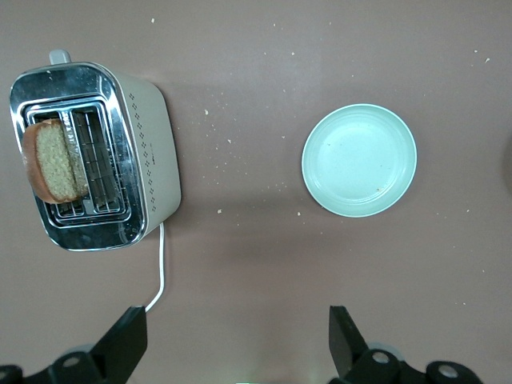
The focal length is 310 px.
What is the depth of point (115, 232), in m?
0.421
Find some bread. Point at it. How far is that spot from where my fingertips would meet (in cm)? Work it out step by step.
Where the fingertips would meet: pixel (239, 312), depth ≈ 16.4 cm
Bread: pixel (52, 174), depth ≈ 37.7 cm
Forward = object depth - fingertip depth = 37.7 - 16.4 = 21.3 cm
Right of the fingertips ≈ -24.3 cm
Down from the fingertips ≈ -8.9 cm
Distance = √(forward² + right² + down²) = √(21.3² + (-24.3)² + (-8.9)²) = 33.5 cm
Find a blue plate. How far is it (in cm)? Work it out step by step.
Position in the image: (360, 156)
Opposite edges: (318, 201), (400, 119)
Apparent size = √((400 - 318)² + (201 - 119)²) = 116 px
Physical size ≈ 19.8 cm
Distance from the camera = focal length × physical size / apparent size = 310 × 19.8 / 116 = 52.9 cm
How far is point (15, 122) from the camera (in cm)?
39.6
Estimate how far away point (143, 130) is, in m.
0.433
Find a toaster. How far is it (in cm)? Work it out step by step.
Position in the image: (113, 114)
Opposite edges: (76, 62), (122, 246)
Apparent size = √((122 - 76)² + (246 - 62)²) = 190 px
Physical size ≈ 24.1 cm
Distance from the camera = focal length × physical size / apparent size = 310 × 24.1 / 190 = 39.3 cm
